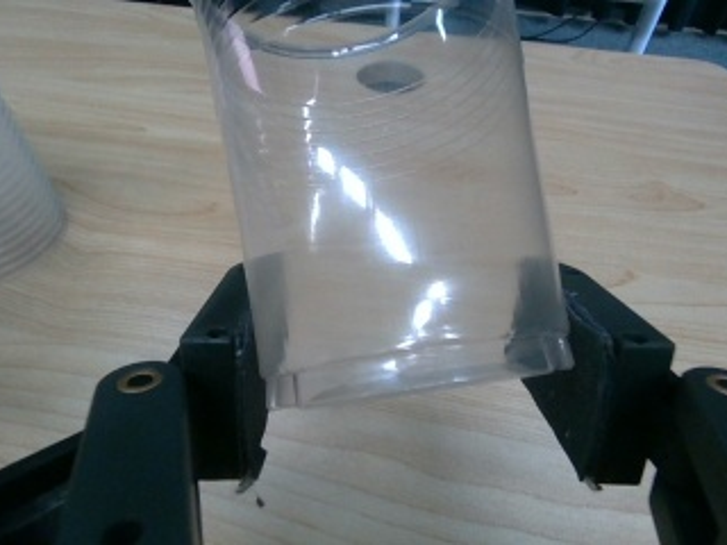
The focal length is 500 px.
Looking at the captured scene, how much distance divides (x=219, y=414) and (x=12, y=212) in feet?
0.652

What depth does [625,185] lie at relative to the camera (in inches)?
11.06

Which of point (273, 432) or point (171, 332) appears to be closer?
point (273, 432)

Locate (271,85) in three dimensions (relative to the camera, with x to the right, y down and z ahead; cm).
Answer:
(-1.5, -3.0, 7.8)

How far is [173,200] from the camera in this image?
0.859 feet

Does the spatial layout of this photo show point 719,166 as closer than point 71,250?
No

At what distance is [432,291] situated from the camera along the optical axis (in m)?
0.075

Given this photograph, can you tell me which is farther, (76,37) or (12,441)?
(76,37)

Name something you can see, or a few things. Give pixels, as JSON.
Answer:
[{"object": "clear cup", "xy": [387, 205]}]

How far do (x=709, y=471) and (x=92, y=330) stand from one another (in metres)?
0.213

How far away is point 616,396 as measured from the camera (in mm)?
73

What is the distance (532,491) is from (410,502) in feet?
0.137

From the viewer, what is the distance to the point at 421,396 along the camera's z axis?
7.46 inches

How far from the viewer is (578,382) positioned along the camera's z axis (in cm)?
8.1

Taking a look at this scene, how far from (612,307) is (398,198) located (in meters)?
0.040

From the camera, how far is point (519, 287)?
0.078 meters

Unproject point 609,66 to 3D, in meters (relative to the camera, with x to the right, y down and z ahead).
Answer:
(0.187, -0.156, 0.377)

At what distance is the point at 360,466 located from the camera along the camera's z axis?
17.1 cm
